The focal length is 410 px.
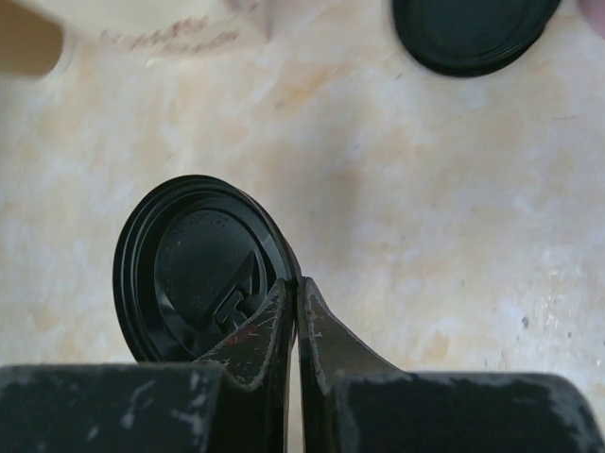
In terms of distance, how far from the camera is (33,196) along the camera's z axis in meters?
0.380

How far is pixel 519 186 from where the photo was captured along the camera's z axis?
10.05 inches

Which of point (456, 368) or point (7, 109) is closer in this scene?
point (456, 368)

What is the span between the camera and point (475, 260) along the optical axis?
0.869ft

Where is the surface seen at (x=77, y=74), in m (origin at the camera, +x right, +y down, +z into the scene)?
(-0.198, -0.134, 0.360)

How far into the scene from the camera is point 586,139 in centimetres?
24.3

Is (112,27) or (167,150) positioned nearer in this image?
(112,27)

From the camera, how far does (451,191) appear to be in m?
0.268

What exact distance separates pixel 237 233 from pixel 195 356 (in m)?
0.056

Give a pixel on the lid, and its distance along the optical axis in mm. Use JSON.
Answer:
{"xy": [199, 264], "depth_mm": 176}

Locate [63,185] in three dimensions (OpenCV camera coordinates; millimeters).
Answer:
(-215, -37, 368)

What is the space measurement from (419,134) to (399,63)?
0.050m

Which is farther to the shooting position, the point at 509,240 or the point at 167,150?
the point at 167,150

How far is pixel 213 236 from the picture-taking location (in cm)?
17.3

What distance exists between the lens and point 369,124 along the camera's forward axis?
0.283 meters

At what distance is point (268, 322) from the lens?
0.326 feet

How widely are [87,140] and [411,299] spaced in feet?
0.992

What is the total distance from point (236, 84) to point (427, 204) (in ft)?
0.553
